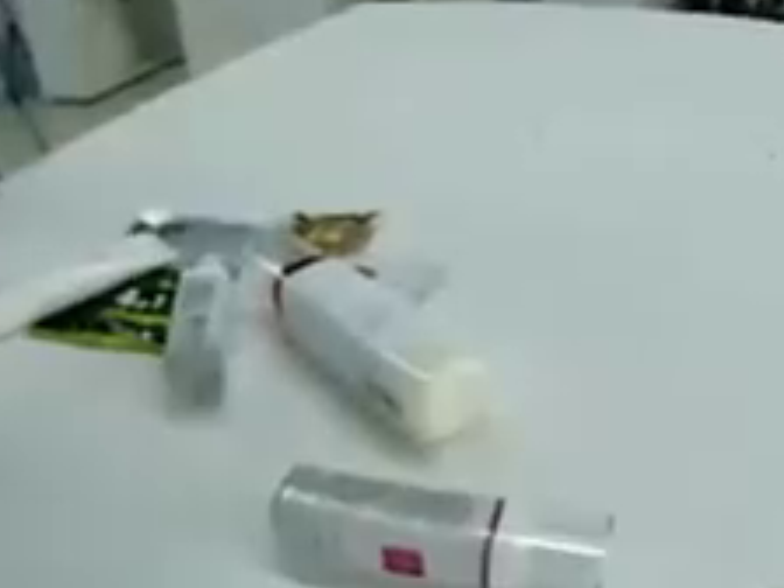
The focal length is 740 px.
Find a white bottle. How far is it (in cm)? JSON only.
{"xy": [351, 327], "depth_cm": 33.9}
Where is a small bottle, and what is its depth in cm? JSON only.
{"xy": [362, 530], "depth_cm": 25.3}
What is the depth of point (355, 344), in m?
0.334
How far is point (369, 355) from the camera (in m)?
0.327
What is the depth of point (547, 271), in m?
0.426
